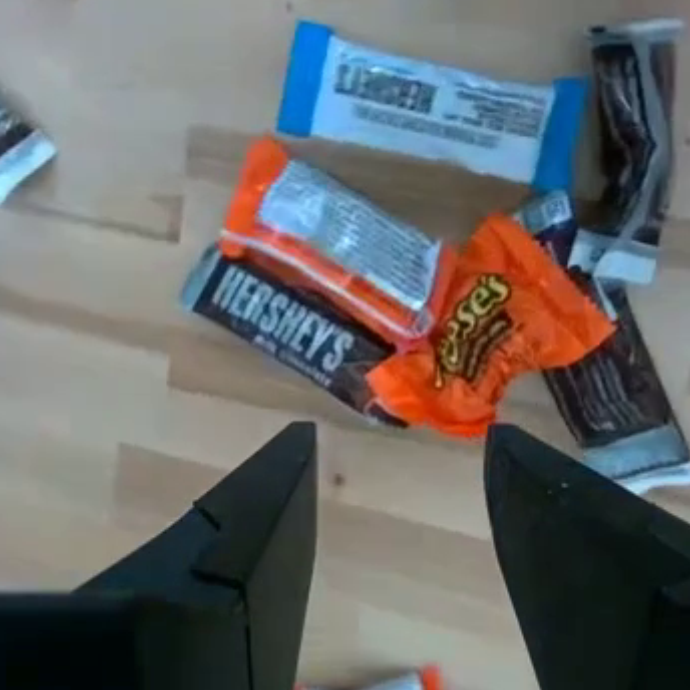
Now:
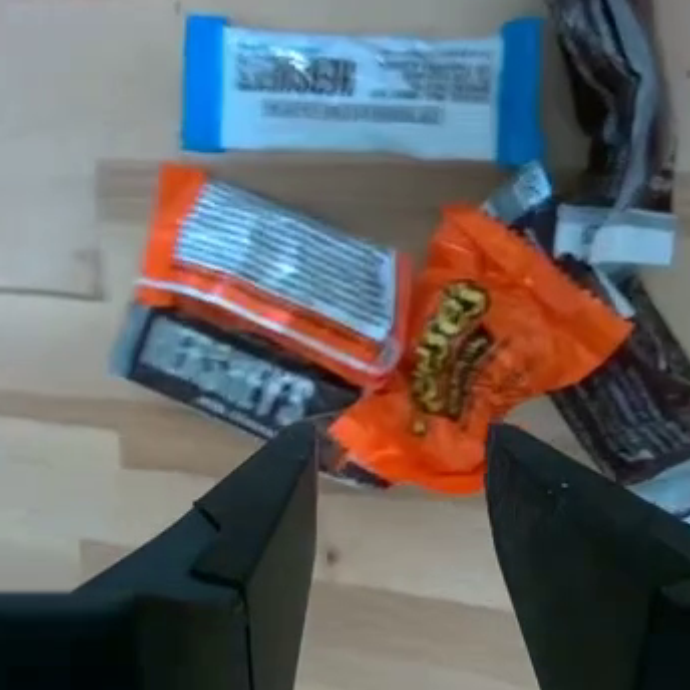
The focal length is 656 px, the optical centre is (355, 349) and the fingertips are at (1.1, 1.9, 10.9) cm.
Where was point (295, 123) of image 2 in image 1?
[378, 127]
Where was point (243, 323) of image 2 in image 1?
[307, 281]
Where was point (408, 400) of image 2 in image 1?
[432, 361]
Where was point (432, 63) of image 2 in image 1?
[497, 100]
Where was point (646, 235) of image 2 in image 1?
[638, 261]
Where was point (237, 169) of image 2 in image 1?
[315, 153]
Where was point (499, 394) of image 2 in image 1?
[508, 365]
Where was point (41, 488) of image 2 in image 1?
[90, 396]
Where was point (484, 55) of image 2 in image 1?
[538, 101]
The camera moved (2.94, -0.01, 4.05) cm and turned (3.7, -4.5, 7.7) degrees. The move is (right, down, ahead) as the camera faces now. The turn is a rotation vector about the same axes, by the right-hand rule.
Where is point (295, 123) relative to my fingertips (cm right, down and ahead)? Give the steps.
In image 1: (378, 127)
Lens distortion: small
Corrected for the turn = (378, 127) rotated by (-3.7, 4.5, -7.7) degrees = (402, 168)
Parallax in x = 402 - 295 = 107 px
Pixels from centre = 402 - 355 = 47 px
Depth = (focal length * move right - pixels from centre * move ahead) / parallax = (656 * 2.94 - 47 * 4.05) / 107 = (1928.64 - 190.35) / 107 = 1738.29 / 107 = 16.2 cm
Right of the camera = (x - centre x) * depth / focal length = (295 - 355) * 16.2 / 656 = -1.5 cm
Down from the camera = (y - centre y) * depth / focal length = (123 - 349) * 16.2 / 656 = -5.6 cm
Offset = (right, down, depth) - fingertips = (-1.5, -5.6, 16.2) - (1.1, 1.9, 10.9) = (-2.6, -7.5, 5.3) cm
Between the fingers? no
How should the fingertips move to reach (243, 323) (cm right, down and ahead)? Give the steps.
In image 1: (307, 281)
Lens distortion: small
Corrected for the turn = (307, 281) rotated by (-3.7, 4.5, -7.7) degrees = (353, 327)
Parallax in x = 353 - 243 = 110 px
Pixels from centre = 353 - 355 = -2 px
Depth = (focal length * move right - pixels from centre * move ahead) / parallax = (656 * 2.94 - (-2) * 4.05) / 110 = (1928.64 - (-8.1)) / 110 = 1936.74 / 110 = 17.6 cm
Right of the camera = (x - centre x) * depth / focal length = (243 - 355) * 17.6 / 656 = -3.0 cm
Down from the camera = (y - centre y) * depth / focal length = (323 - 349) * 17.6 / 656 = -0.7 cm
Offset = (right, down, depth) - fingertips = (-3.0, -0.7, 17.6) - (1.1, 1.9, 10.9) = (-4.1, -2.6, 6.7) cm
Between the fingers? no
